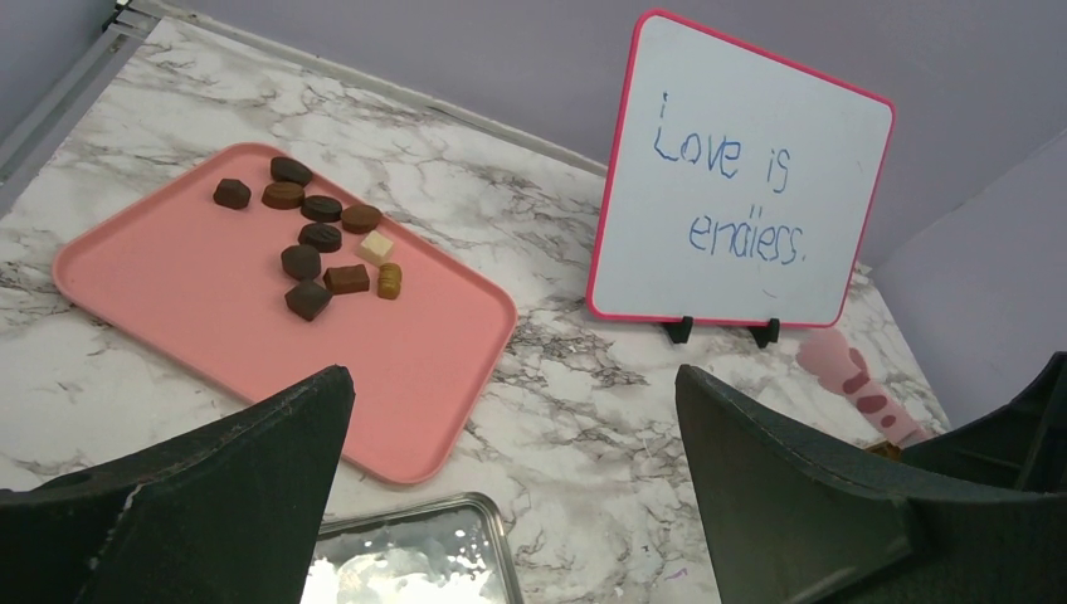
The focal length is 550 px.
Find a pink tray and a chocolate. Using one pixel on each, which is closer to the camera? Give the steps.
Pink tray: pixel (171, 271), depth ≈ 40.9 cm
Chocolate: pixel (320, 235), depth ≈ 47.0 cm
Comparison: 40.9 < 47.0
Closer to the camera: pink tray
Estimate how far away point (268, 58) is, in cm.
59.8
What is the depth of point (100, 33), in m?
0.548
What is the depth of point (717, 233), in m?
0.607
